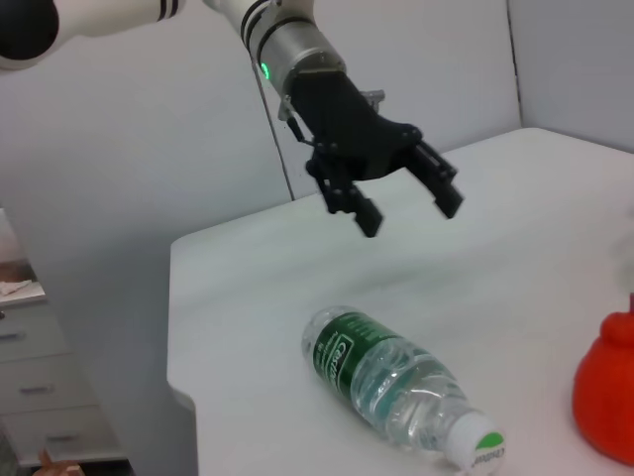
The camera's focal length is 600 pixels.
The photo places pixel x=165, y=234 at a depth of 91.9 centimetres.
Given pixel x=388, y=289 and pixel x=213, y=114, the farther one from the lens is pixel x=213, y=114.
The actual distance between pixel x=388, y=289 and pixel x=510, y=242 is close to 14.2 centimetres.
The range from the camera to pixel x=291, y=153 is 92.5 centimetres.
